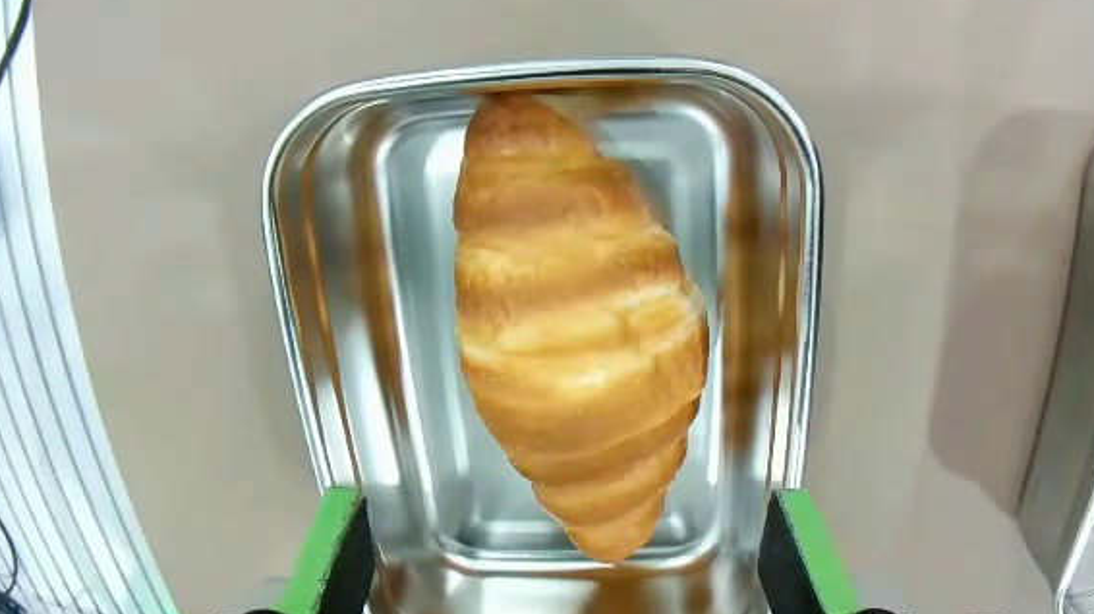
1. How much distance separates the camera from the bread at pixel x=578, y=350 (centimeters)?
17.0 centimeters
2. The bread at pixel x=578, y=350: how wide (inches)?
2.6 inches
